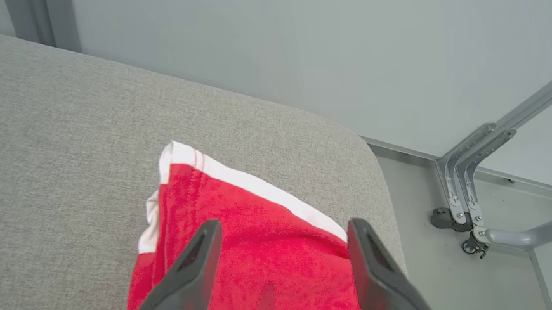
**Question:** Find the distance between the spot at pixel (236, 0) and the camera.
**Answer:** Roughly 57.3 cm.

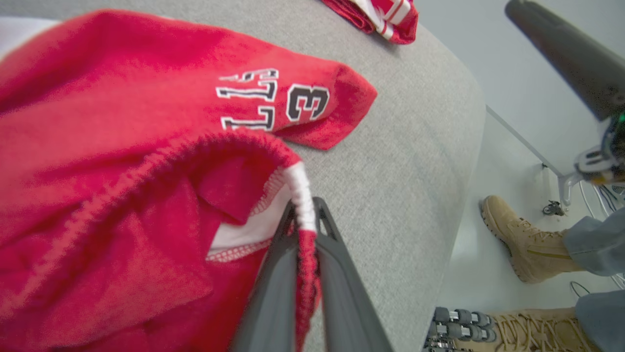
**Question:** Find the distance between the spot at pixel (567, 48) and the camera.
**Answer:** Roughly 10.2 cm.

